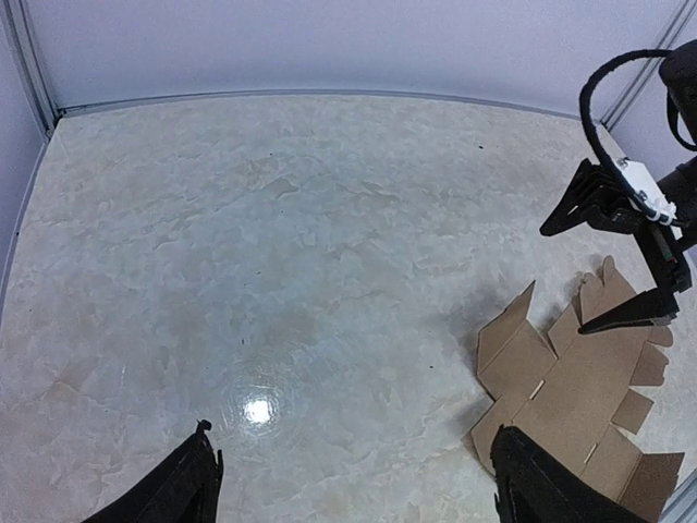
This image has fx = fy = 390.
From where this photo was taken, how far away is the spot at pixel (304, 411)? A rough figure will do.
32 centimetres
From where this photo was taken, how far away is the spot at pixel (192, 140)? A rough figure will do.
46 centimetres
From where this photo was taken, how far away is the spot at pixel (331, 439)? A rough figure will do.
31 centimetres
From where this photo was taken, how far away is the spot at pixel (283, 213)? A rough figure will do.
42 centimetres
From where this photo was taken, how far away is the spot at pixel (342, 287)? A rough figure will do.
39 centimetres
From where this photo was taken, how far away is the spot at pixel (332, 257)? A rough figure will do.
40 centimetres
